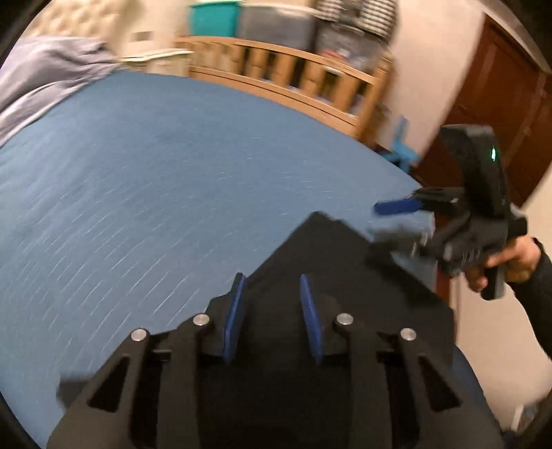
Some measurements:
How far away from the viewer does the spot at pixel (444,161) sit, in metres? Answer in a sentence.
In this image, the depth of the spot at pixel (444,161) is roughly 1.459 metres.
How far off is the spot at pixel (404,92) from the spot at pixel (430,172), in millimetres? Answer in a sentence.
The distance of the spot at pixel (430,172) from the spot at pixel (404,92) is about 816 millimetres.
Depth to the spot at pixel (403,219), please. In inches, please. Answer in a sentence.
In this image, the depth of the spot at pixel (403,219) is roughly 13.1 inches.
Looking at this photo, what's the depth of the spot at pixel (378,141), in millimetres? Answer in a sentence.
The estimated depth of the spot at pixel (378,141) from the camera is 1892 millimetres.
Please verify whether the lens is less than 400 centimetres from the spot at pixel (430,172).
yep
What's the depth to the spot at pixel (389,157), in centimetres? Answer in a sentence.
The camera sees the spot at pixel (389,157) at a depth of 164.3 centimetres.
